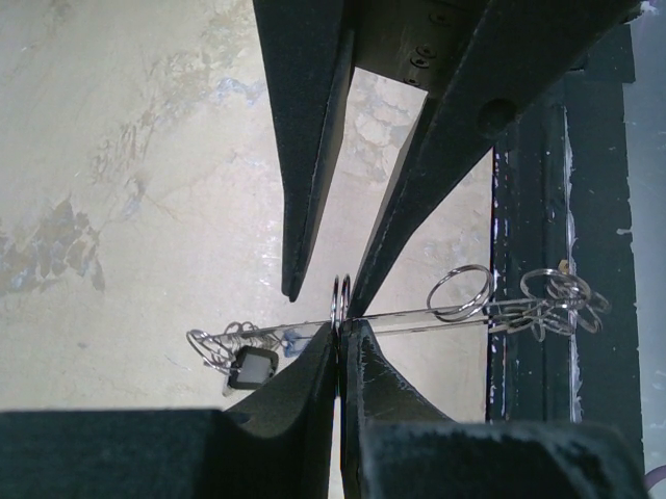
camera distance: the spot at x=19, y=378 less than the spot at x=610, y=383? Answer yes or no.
No.
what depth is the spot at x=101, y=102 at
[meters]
About 0.523 m.
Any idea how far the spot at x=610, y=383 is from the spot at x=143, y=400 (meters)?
About 0.388 m.
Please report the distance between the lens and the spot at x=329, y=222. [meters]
About 0.416 m.
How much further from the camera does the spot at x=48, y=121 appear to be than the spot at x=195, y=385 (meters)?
About 0.132 m.
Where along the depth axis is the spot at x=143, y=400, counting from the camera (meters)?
About 0.406 m.
